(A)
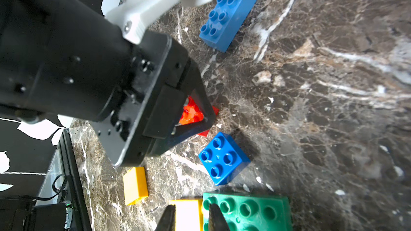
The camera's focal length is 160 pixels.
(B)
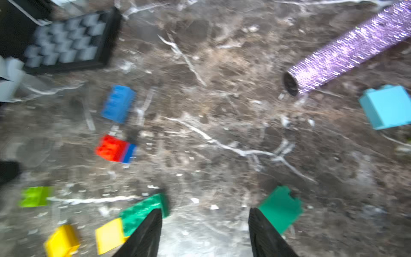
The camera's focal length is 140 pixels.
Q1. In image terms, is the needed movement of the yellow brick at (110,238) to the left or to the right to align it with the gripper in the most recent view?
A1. right

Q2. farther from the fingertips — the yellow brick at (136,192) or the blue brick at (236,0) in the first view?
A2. the blue brick

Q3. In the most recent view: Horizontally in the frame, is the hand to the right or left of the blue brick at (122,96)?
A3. right

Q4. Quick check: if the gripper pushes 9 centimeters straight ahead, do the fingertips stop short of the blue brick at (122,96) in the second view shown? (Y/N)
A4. Y

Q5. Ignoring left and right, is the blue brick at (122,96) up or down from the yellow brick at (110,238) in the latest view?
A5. up

